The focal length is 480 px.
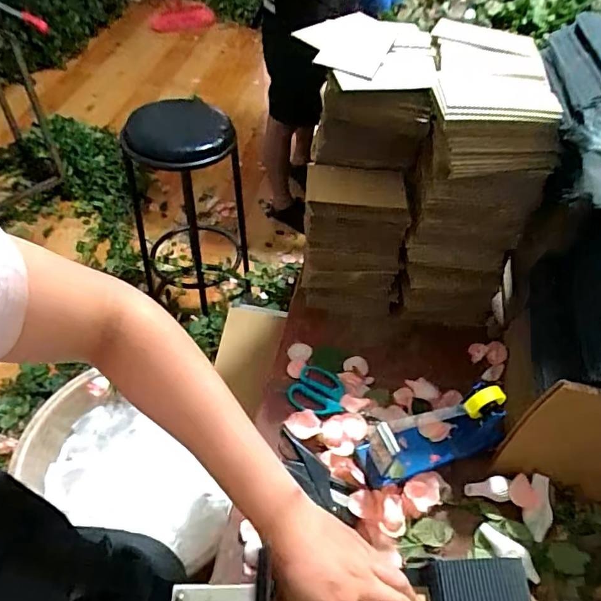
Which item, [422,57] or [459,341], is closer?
[422,57]

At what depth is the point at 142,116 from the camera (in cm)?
140.4

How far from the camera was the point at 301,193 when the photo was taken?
216.9 cm

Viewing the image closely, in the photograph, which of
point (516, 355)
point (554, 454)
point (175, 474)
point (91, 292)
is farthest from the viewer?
point (175, 474)

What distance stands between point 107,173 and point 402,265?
1776 mm

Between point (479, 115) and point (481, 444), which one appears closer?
point (479, 115)

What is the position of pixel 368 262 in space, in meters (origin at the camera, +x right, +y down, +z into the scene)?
(0.107, -0.059, 0.760)

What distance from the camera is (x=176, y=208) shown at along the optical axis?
2131 millimetres

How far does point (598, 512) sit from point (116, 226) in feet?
6.689

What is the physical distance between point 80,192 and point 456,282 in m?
1.914

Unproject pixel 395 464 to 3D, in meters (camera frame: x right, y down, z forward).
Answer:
(0.126, 0.218, 0.632)

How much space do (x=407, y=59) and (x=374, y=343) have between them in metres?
0.450

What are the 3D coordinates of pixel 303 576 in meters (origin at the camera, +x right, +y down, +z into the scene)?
(0.003, 0.226, 0.389)

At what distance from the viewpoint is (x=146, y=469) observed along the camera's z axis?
1.219m

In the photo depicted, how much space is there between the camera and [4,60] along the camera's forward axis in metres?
2.330

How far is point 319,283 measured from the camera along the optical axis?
79.9 cm

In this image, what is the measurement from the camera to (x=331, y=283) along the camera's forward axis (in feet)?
2.623

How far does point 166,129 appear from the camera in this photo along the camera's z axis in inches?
54.52

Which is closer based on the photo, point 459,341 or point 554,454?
point 554,454

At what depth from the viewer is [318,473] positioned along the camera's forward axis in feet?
2.108

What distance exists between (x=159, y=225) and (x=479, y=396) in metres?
1.874

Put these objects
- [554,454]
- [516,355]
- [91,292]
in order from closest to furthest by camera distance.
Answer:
1. [91,292]
2. [554,454]
3. [516,355]

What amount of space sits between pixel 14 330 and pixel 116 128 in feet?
8.147
